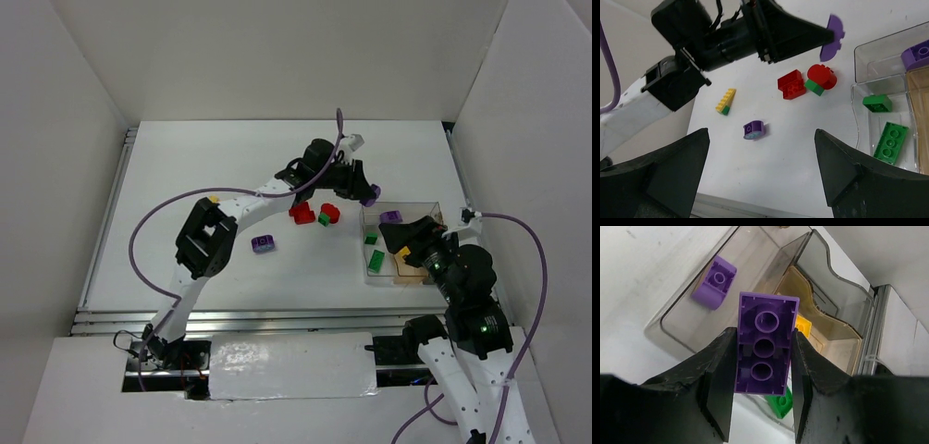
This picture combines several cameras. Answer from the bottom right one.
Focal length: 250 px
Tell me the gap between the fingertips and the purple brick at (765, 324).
I estimate 0.6 inches.
